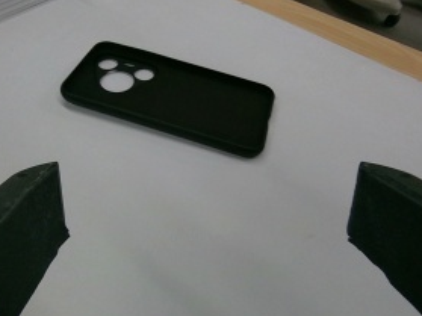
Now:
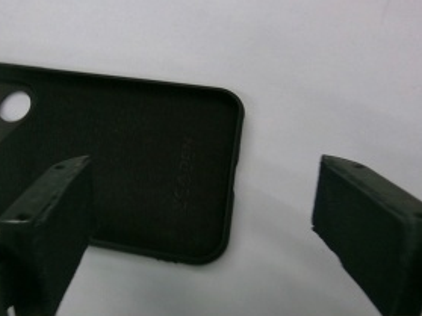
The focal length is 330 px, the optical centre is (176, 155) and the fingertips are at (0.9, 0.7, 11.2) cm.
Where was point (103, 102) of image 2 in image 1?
[197, 81]
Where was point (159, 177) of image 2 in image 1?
[226, 117]
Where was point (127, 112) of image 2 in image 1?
[210, 88]
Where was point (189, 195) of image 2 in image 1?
[242, 127]
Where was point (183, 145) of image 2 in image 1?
[241, 106]
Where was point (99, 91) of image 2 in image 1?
[195, 76]
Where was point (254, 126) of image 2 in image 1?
[279, 107]
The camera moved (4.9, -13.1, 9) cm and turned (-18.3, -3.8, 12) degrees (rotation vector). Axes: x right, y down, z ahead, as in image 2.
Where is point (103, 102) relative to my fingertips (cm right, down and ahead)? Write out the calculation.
In image 1: (197, 81)
Lens distortion: small
Without the rotation = (197, 81) rotated by (18.3, 3.8, -12) degrees = (193, -49)
Shift in y = -49 - 102 = -151 px
Pixels from centre = -49 - 155 = -204 px
Depth = (focal length · move down - pixels from centre · move ahead) / shift = (330 · (-13.1) - (-204) · 9) / (-151) = (-4323 - (-1836)) / (-151) = -2487 / (-151) = 16.5 cm
Right of the camera = (x - centre x) · depth / focal length = (103 - 176) · 16.5 / 330 = -3.6 cm
Down from the camera = (y - centre y) · depth / focal length = (102 - 155) · 16.5 / 330 = -2.6 cm
Offset = (right, down, depth) - fingertips = (-3.6, -2.6, 16.5) - (0.9, 0.7, 11.2) = (-4.5, -3.3, 5.3) cm
Between the fingers? no
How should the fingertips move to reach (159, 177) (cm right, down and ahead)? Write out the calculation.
In image 1: (226, 117)
Lens distortion: small
Without the rotation = (226, 117) rotated by (18.3, 3.8, -12) degrees = (233, -12)
Shift in y = -12 - 177 = -189 px
Pixels from centre = -12 - 155 = -167 px
Depth = (focal length · move down - pixels from centre · move ahead) / shift = (330 · (-13.1) - (-167) · 9) / (-189) = (-4323 - (-1503)) / (-189) = -2820 / (-189) = 14.9 cm
Right of the camera = (x - centre x) · depth / focal length = (159 - 176) · 14.9 / 330 = -0.8 cm
Down from the camera = (y - centre y) · depth / focal length = (177 - 155) · 14.9 / 330 = 1.0 cm
Offset = (right, down, depth) - fingertips = (-0.8, 1.0, 14.9) - (0.9, 0.7, 11.2) = (-1.7, 0.3, 3.7) cm
Between the fingers? no
